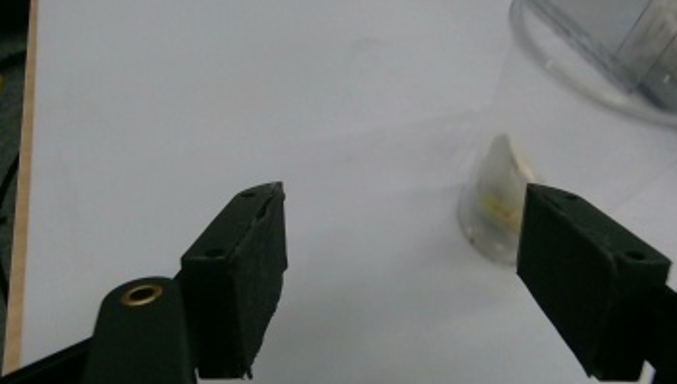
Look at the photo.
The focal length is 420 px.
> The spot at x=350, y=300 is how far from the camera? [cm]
Approx. 16 centimetres
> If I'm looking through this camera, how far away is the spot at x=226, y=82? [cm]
Approx. 23 centimetres
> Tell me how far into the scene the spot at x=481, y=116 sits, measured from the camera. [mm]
Approx. 227 millimetres
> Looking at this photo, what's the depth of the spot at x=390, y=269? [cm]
Approx. 17 centimetres
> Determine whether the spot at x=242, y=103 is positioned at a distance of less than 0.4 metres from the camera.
Yes
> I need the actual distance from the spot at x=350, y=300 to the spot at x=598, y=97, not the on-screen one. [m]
Approx. 0.11 metres
